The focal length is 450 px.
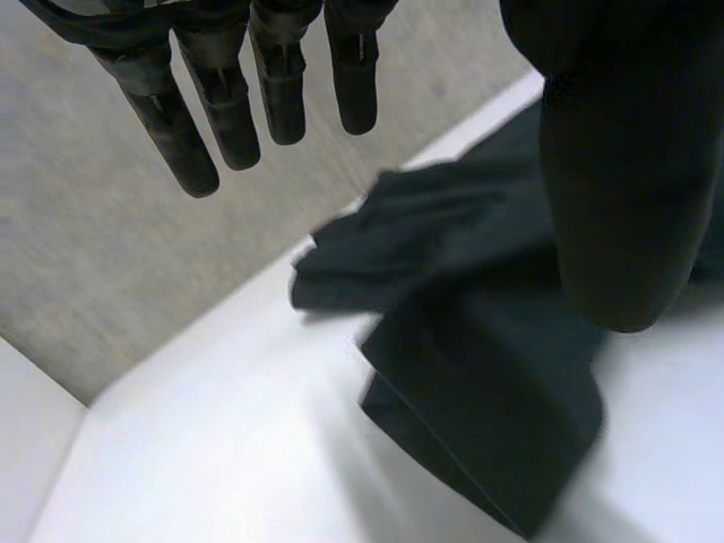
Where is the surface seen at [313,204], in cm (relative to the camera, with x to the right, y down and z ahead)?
(-8.3, -11.9, 74.7)

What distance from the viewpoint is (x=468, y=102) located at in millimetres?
797

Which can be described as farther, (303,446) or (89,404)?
(89,404)

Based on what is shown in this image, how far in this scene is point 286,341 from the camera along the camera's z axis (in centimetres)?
46.7

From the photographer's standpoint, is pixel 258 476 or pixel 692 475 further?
pixel 258 476

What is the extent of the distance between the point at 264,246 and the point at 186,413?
1.098 ft

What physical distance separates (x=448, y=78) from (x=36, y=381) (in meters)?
0.805

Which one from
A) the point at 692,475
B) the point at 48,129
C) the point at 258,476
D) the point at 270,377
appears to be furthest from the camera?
the point at 48,129

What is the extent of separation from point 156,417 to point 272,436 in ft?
0.737

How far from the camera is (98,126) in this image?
617 mm

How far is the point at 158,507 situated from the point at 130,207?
1.497 ft

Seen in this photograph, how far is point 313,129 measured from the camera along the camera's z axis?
718mm

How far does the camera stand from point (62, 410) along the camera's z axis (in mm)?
631

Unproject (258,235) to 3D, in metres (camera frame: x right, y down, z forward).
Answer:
(-0.172, -0.065, 0.729)

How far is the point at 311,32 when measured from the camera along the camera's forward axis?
680mm

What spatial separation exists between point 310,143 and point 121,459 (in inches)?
20.17

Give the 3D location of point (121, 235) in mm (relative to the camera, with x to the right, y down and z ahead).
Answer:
(-362, -59, 661)

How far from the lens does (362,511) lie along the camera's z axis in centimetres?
24.0

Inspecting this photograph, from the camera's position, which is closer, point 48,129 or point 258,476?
point 258,476

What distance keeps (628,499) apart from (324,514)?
157 millimetres

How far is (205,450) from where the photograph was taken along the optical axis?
1.250ft

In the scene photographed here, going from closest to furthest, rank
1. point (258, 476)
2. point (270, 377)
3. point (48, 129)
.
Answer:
1. point (258, 476)
2. point (270, 377)
3. point (48, 129)

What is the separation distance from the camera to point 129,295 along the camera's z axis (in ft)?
2.247
